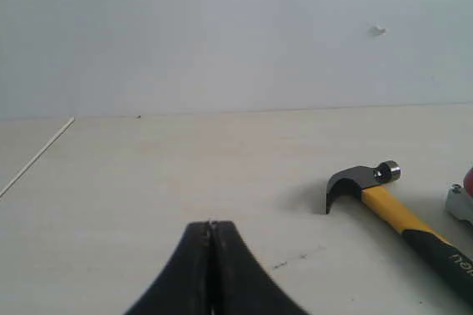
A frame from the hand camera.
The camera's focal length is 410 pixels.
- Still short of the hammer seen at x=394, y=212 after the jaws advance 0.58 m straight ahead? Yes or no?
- no
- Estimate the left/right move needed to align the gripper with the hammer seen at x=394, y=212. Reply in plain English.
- The lateral move that lines the hand up with the hammer seen at x=394, y=212 is 0.182 m to the right.
